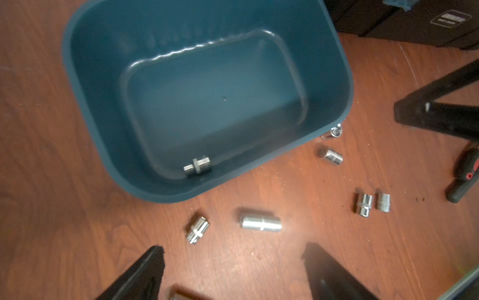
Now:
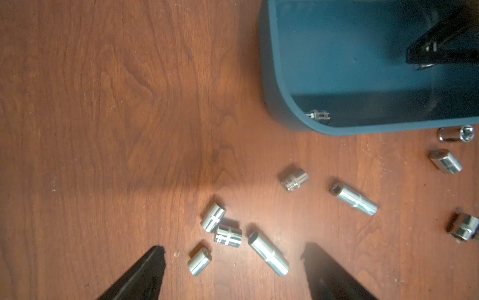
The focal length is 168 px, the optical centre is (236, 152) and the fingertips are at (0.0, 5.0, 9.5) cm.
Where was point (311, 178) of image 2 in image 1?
[217, 218]
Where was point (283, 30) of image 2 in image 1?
[146, 94]
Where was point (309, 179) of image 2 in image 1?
[216, 220]
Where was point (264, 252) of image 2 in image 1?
out of view
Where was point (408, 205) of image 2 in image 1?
[314, 204]
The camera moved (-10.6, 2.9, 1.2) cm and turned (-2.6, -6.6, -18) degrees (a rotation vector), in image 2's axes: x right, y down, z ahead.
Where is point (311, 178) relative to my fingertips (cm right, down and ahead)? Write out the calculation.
Match in image 1: (217, 218)
Lens distortion: small
Without the rotation = (217, 218) rotated by (2.6, 6.6, 18) degrees = (219, 203)
Shift in x = 219 - 311 = -92 px
Pixels from centre = 219 - 236 = -17 px
Depth = (focal length * move right - pixels from centre * move ahead) / shift = (168 * (-10.6) - (-17) * 1.2) / (-92) = (-1780.8 - (-20.4)) / (-92) = -1760.4 / (-92) = 19.1 cm
Right of the camera ≈ 8.6 cm
Down from the camera ≈ 2.8 cm
Offset = (right, down, depth) - fingertips = (8.6, 2.8, 19.1) - (0.0, 5.0, 9.5) = (8.6, -2.2, 9.6) cm
Between the fingers? no
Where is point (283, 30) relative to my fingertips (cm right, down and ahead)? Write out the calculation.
Match in image 1: (146, 94)
Lens distortion: small
Without the rotation = (146, 94) rotated by (2.6, 6.6, 18) degrees = (190, 67)
Shift in x = 190 - 283 = -93 px
Pixels from centre = 190 - 236 = -46 px
Depth = (focal length * move right - pixels from centre * move ahead) / shift = (168 * (-10.6) - (-46) * 1.2) / (-93) = (-1780.8 - (-55.2)) / (-93) = -1725.6 / (-93) = 18.6 cm
Right of the camera ≈ 5.2 cm
Down from the camera ≈ -12.7 cm
Offset = (right, down, depth) - fingertips = (5.2, -12.7, 18.6) - (0.0, 5.0, 9.5) = (5.2, -17.7, 9.1) cm
Between the fingers? no
